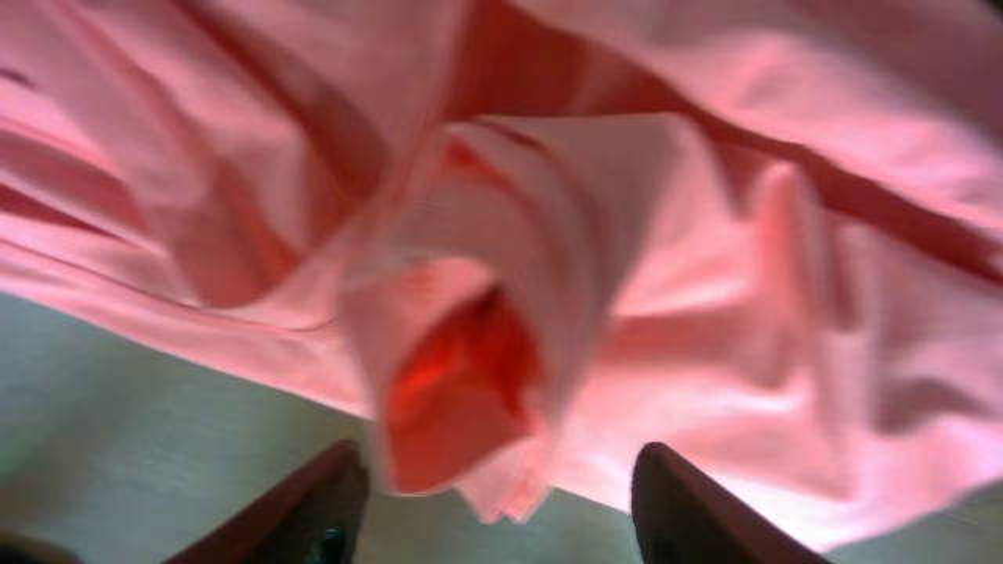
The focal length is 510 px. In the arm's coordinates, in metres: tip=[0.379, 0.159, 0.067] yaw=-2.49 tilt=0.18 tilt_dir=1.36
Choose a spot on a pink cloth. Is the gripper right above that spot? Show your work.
Pink cloth: at (569, 229)
Going straight down, the gripper lands at: (529, 272)
Gap right in the image ≈ 0.011 m
Gap up in the image ≈ 0.029 m
Image right, in the arm's axes = (cos(yaw), sin(yaw)) = (cos(-2.49), sin(-2.49)) = (-0.795, -0.606)
Image up, in the arm's axes = (-sin(yaw), cos(yaw)) = (0.606, -0.795)
Move = gap right × image right + gap up × image up = 0.011 × (-0.795, -0.606) + 0.029 × (0.606, -0.795) = (0.009, -0.030) m
Target = tip + move = (0.379, 0.159) + (0.009, -0.030) = (0.388, 0.129) m
Distance to move = √(0.009² + (-0.030)²) = 0.031 m
Lined up (within 0.02 m)? 0.031 ≥ 0.02, so no
